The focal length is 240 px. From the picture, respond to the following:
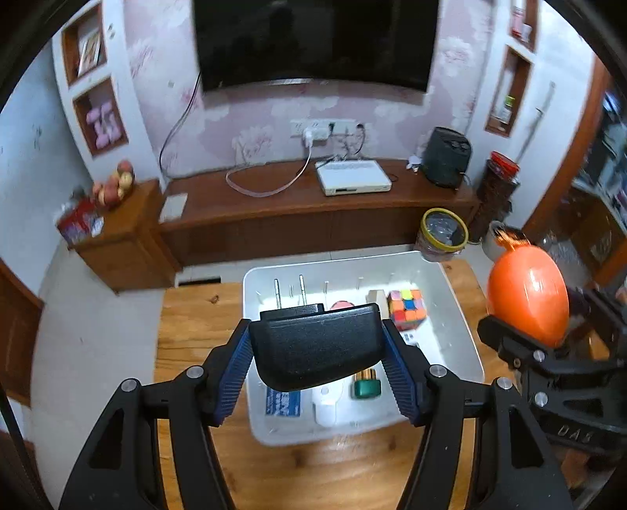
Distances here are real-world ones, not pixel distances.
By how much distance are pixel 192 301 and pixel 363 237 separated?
989mm

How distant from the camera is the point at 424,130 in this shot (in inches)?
44.41

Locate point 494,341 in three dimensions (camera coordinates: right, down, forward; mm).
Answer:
(99, 44, 100)

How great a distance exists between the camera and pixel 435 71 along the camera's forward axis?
83.0cm

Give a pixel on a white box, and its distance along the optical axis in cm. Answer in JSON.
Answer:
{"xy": [353, 179], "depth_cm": 104.5}

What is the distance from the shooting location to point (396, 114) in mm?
1048

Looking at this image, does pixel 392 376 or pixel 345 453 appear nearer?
pixel 392 376

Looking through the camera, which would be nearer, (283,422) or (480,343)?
(283,422)

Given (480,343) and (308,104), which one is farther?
(308,104)

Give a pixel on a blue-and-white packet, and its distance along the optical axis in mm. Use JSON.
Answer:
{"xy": [283, 404], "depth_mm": 266}

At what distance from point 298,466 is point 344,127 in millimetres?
1295

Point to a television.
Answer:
(314,39)

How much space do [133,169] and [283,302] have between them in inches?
45.48

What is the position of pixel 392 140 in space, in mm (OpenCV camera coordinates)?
(438, -678, 1177)

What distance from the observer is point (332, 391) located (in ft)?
0.98

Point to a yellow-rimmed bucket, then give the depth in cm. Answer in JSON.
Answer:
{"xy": [443, 234], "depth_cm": 107.0}

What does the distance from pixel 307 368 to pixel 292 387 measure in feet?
0.04

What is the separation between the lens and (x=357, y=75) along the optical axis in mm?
823

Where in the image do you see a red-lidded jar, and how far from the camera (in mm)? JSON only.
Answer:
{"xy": [503, 165], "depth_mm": 921}

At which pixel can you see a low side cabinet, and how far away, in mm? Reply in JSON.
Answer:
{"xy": [125, 243], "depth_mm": 800}

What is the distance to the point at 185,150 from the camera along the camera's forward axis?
1.03 metres

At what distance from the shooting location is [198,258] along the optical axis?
1176 mm

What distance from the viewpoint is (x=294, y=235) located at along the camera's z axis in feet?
3.73
